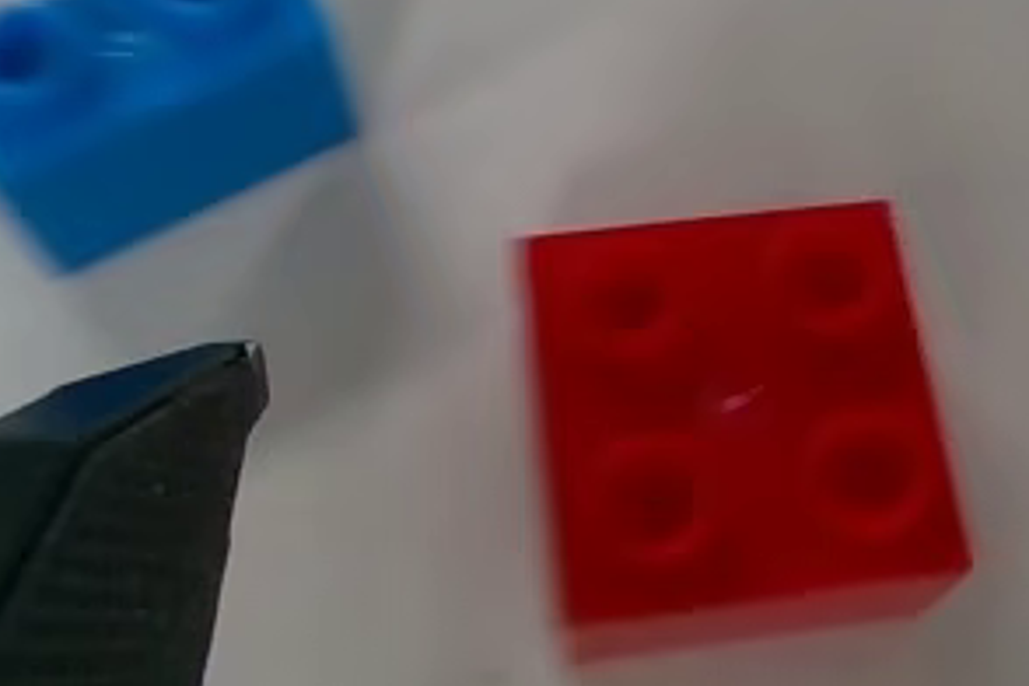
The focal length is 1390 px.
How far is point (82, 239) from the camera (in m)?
0.136
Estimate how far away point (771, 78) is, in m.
0.153
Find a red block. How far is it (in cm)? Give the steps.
Pixel: (743, 418)
Opposite edges: (715, 220), (766, 633)
Apparent span = √((766 - 715)² + (633 - 220)²) = 416 px
Physical span ≈ 3.5 cm
Depth = focal length × physical span / apparent span = 1390 × 3.5 / 416 = 11.7 cm
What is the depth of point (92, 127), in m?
0.125
